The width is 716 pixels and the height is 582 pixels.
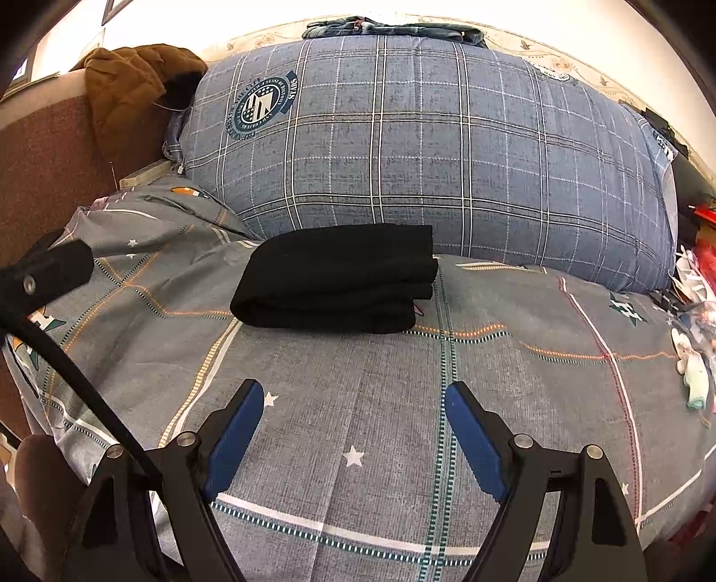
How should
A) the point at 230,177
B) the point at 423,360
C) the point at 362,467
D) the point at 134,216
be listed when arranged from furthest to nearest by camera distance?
the point at 230,177 → the point at 134,216 → the point at 423,360 → the point at 362,467

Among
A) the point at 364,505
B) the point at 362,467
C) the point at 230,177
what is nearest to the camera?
the point at 364,505

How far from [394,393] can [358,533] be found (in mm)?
121

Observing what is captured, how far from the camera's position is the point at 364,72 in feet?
1.205

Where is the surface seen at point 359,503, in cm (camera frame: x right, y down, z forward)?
(0.4, 13.8, 16.0)

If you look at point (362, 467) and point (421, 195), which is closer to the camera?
point (362, 467)

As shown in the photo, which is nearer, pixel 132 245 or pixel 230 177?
pixel 132 245

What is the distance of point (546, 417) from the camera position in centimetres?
19.0

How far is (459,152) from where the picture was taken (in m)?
0.392

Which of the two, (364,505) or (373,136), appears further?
(373,136)

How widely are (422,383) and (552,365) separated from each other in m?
0.150

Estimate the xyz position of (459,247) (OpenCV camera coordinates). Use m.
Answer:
(0.191, -0.108, 0.466)

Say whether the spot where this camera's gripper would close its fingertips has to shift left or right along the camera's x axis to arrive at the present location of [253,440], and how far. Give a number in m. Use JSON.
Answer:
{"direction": "left", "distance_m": 0.082}

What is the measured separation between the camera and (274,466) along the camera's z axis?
179mm

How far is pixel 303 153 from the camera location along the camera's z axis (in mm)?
436

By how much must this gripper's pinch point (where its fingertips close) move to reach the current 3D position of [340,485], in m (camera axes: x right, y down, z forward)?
(-0.011, 0.092, 0.040)

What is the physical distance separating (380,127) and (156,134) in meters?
0.572

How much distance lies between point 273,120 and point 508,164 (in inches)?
17.30

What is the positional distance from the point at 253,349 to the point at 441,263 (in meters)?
0.292

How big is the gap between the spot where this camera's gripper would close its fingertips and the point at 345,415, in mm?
98

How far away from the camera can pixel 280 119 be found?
0.419m

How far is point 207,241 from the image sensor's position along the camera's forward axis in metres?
0.428

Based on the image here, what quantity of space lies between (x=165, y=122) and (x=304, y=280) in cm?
68.4

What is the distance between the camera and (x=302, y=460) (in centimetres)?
18.4

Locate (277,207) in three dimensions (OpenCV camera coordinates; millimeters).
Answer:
(-144, -187, 479)

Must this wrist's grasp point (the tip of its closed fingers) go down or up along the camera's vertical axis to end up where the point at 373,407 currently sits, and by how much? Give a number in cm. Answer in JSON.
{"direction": "down", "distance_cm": 4.6}

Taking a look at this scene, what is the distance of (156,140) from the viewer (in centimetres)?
47.2
